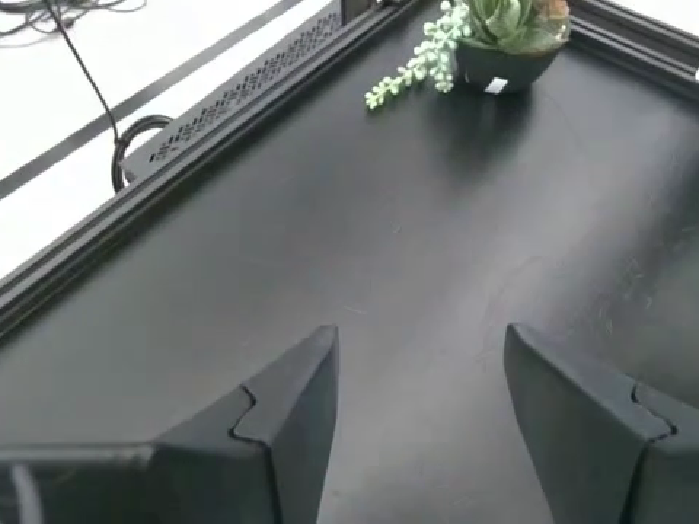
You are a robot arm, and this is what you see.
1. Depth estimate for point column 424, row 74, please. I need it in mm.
about 440 mm
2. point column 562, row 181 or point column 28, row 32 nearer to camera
point column 562, row 181
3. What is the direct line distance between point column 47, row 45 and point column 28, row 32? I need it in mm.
about 124 mm
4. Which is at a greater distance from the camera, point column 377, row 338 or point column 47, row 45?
point column 47, row 45
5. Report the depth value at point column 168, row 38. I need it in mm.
about 1875 mm
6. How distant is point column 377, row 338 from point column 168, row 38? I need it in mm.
about 1945 mm
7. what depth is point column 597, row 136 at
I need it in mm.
about 408 mm
